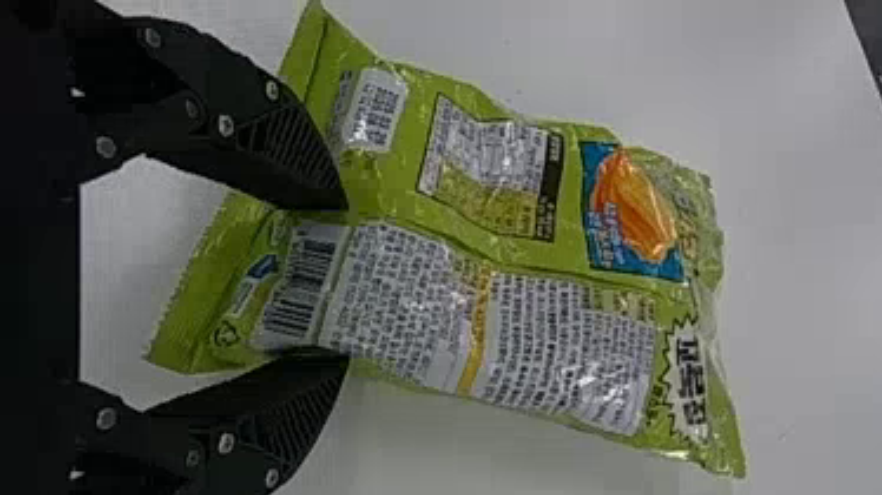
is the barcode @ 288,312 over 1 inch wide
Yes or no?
no
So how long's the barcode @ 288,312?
Probably 1.3 inches.
